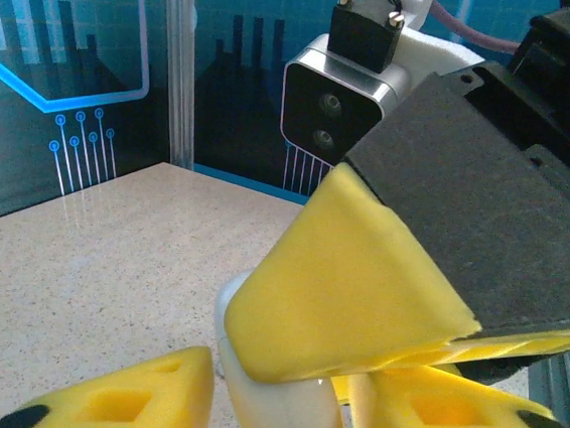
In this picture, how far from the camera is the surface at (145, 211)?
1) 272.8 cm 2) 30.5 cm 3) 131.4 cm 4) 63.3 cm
4

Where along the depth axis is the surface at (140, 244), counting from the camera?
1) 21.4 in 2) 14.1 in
1

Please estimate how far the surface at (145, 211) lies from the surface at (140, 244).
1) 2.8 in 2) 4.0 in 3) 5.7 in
2

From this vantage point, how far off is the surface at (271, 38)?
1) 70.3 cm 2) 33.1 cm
1

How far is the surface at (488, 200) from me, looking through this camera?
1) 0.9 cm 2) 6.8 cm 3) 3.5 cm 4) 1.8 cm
2

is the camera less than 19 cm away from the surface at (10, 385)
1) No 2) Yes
1

